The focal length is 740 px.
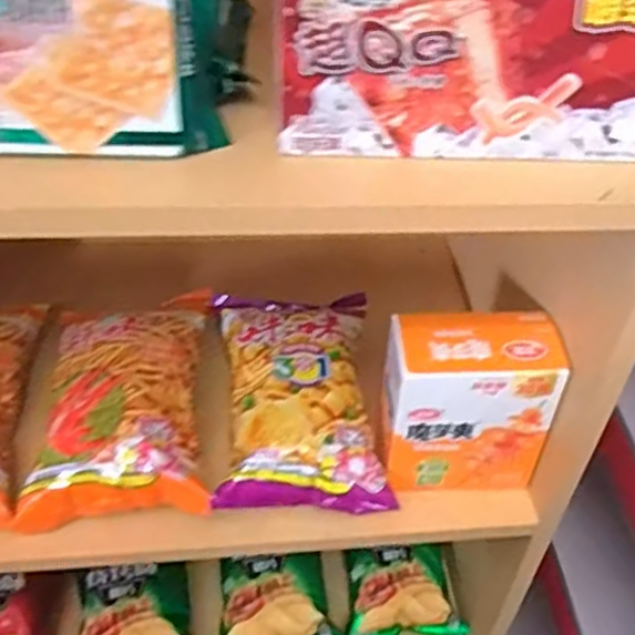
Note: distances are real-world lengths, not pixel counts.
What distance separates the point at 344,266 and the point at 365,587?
36.2cm

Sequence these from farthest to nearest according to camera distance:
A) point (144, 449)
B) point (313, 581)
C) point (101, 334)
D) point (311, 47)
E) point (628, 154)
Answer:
point (313, 581) → point (101, 334) → point (144, 449) → point (628, 154) → point (311, 47)

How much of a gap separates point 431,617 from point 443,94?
24.52 inches

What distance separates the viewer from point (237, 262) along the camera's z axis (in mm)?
848

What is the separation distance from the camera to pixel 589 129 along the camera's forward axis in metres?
0.393

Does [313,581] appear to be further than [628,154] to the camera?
Yes

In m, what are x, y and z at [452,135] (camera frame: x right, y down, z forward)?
(0.073, -0.098, 0.392)

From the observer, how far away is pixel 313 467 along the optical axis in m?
0.571

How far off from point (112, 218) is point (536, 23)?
0.742 feet

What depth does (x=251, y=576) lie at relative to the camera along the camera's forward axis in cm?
81.4

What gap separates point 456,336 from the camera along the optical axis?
0.541 meters

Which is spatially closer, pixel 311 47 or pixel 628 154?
pixel 311 47

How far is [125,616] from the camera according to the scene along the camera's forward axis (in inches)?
30.73

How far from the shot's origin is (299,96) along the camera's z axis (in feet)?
1.228

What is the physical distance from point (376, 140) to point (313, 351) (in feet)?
0.857

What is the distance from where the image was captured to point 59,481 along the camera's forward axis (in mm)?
560

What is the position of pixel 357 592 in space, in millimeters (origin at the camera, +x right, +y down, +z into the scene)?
(46, 308, 831)

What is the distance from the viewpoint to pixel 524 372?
52.0 cm

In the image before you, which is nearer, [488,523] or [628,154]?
[628,154]

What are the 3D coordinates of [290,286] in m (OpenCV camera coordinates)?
(-0.030, -0.037, 0.877)

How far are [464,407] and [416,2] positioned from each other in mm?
297

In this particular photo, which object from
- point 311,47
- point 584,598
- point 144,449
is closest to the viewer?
point 311,47

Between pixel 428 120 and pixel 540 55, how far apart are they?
6.4 cm
